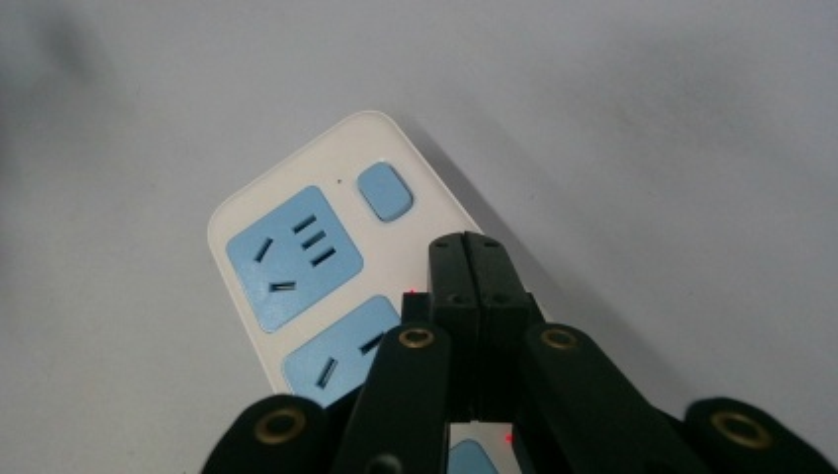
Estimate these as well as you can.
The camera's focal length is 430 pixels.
> How much is the width of the blue button at <386, 192>?
12 millimeters
